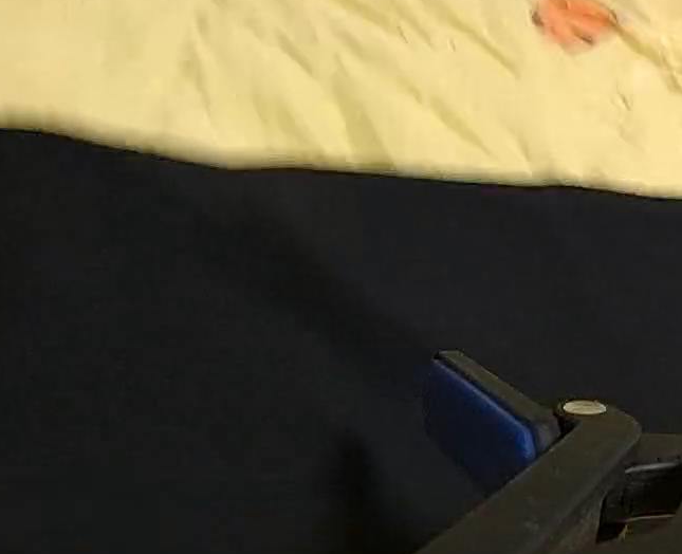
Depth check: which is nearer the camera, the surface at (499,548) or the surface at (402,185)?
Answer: surface at (499,548)
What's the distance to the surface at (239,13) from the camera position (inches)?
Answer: 13.0
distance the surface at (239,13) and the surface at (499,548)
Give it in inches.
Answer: 11.9
